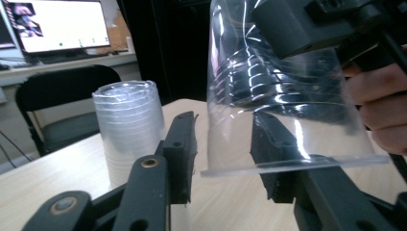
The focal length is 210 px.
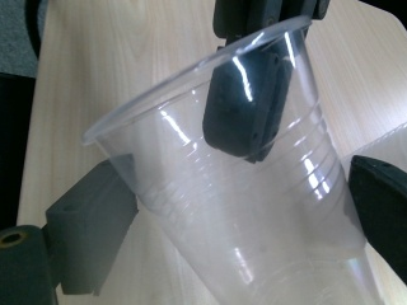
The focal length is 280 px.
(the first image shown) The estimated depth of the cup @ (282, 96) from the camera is 0.089 metres.
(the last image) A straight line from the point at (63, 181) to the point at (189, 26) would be 0.201 metres long.
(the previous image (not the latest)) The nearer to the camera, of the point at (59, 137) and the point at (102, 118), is the point at (102, 118).
